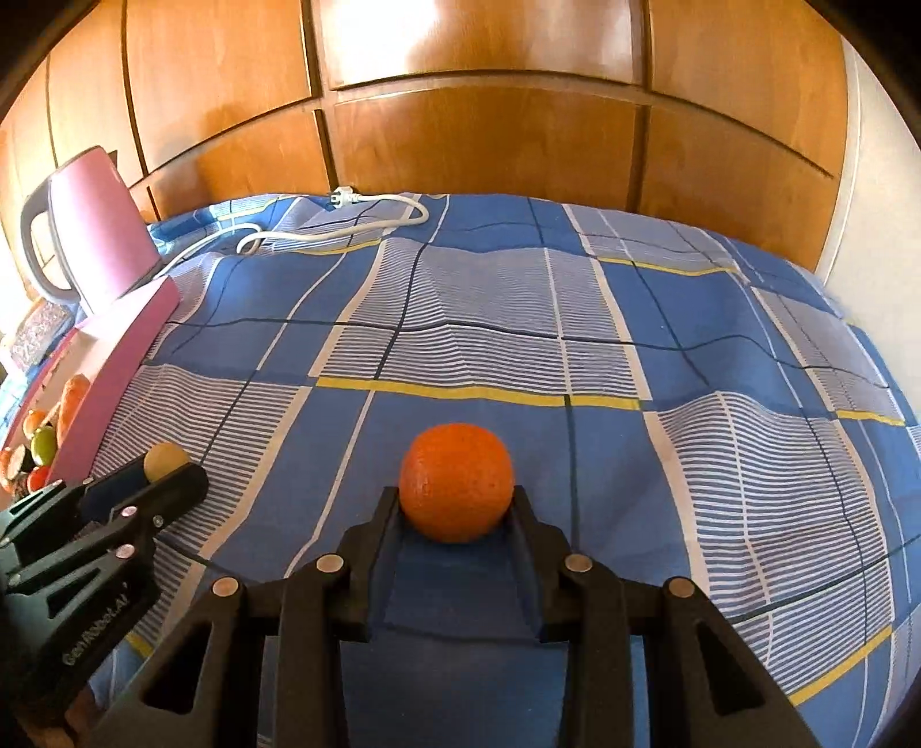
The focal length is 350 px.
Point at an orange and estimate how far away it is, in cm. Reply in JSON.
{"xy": [456, 482], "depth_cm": 9.8}
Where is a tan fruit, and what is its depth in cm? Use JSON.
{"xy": [166, 459], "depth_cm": 11.8}
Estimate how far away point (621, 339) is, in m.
0.18
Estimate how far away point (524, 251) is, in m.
0.25
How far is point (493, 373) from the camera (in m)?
0.17
